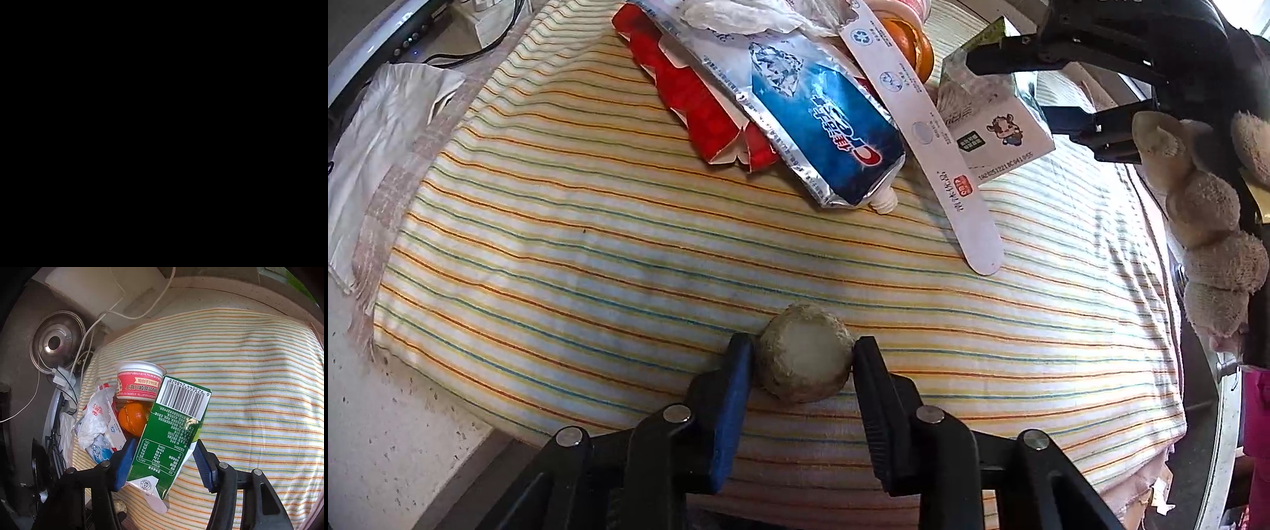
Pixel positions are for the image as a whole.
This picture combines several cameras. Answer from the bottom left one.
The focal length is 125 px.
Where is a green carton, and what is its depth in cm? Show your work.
Position in the image: (172, 428)
Edges: (143, 431), (193, 451)
Size in pixels = sqrt((193 - 143)**2 + (451 - 431)**2) = 54 px
Physical size ~ 4.5 cm
Distance = focal length * physical size / size in pixels = 125 * 4.5 / 54 = 10.4 cm
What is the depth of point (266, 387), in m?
0.109
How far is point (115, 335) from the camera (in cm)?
30.1
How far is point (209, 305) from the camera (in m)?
0.206
